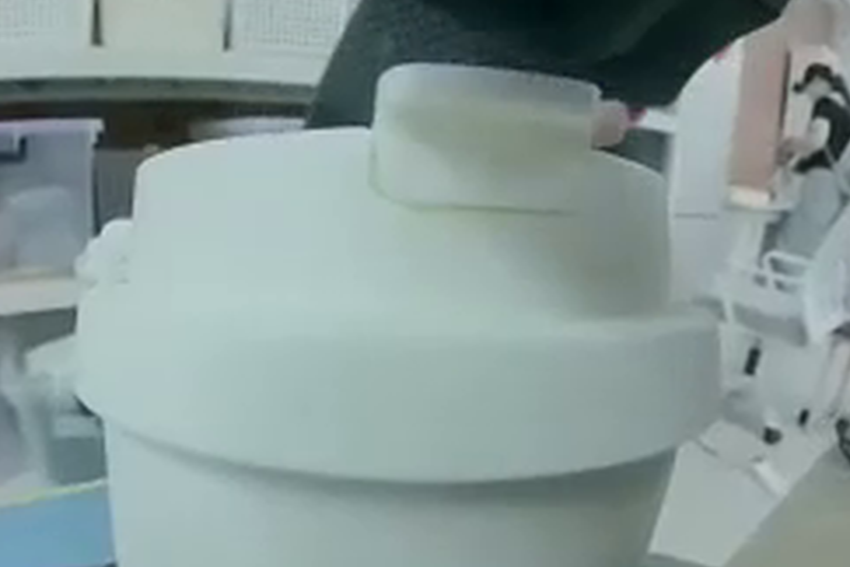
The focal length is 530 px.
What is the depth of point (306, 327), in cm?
5.7
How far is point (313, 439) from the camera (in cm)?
5.7
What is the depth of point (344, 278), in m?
0.060
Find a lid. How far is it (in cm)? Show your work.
Position in the image: (445, 288)
Opposite edges: (398, 71), (398, 477)
Apparent size = 477 - 71 = 406 px
True size: about 4.7 cm
Depth = focal length * true size / apparent size = 530 * 4.7 / 406 = 6.1 cm
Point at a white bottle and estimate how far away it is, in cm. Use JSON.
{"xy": [397, 376], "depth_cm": 5.6}
